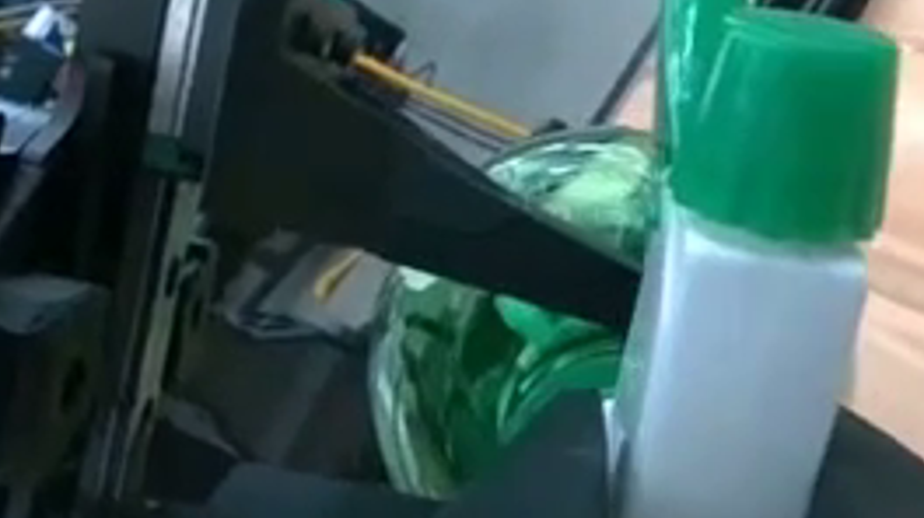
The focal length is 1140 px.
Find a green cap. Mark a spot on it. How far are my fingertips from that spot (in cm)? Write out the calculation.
Where the fingertips would meet: at (688, 437), depth ≈ 10.9 cm
Green cap: at (785, 145), depth ≈ 8.0 cm
Ahead = object depth - fingertip depth = 8.0 - 10.9 = -2.9 cm
Right of the fingertips ≈ 0.4 cm
Down from the fingertips ≈ -2.5 cm
Straight-line distance = √(ahead² + right² + down²) = √((-2.9)² + 0.4² + (-2.5)²) = 3.8 cm
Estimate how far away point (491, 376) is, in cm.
15.3
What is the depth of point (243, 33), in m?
0.13
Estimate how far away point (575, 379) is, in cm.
15.0
